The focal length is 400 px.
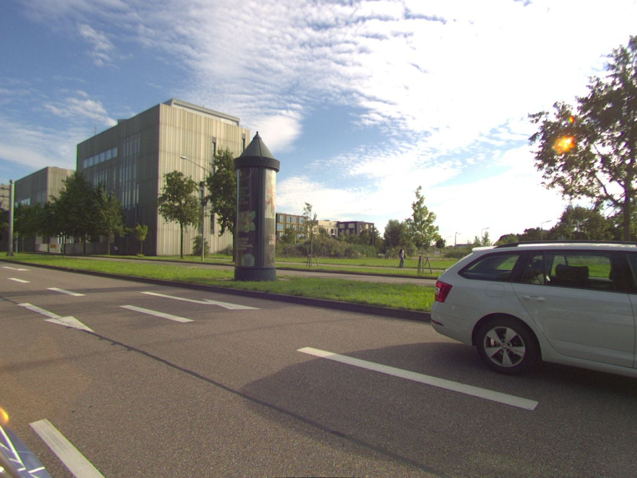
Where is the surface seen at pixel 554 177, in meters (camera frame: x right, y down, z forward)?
(12.60, -3.22, 21.21)

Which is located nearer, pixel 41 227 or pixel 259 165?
pixel 259 165

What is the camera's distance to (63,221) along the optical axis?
6481cm

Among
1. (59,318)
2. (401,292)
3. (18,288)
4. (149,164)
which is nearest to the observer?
(59,318)

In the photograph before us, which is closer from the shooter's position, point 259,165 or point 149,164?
point 259,165

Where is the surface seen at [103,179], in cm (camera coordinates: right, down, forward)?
(-4174, -1133, 7718)

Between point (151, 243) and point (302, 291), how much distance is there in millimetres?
58950

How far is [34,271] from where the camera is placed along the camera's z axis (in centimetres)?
2297

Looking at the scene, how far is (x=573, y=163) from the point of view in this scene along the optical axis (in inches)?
769

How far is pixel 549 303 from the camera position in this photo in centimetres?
412

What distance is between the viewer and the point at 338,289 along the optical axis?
11.2 metres

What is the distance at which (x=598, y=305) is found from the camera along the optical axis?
3867mm

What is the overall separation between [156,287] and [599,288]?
1313cm

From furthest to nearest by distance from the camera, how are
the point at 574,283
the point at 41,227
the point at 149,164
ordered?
the point at 41,227, the point at 149,164, the point at 574,283

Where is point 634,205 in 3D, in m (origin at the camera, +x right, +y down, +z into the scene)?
(15.47, -1.57, 19.41)

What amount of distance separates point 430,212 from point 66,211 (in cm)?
5803

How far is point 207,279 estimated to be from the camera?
14.8 m

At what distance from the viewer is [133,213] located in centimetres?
6779

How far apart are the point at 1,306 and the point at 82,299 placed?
171 centimetres

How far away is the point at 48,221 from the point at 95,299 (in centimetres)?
7116

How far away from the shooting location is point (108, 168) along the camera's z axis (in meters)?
76.1

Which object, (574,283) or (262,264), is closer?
(574,283)

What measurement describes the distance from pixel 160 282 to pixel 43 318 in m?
6.54
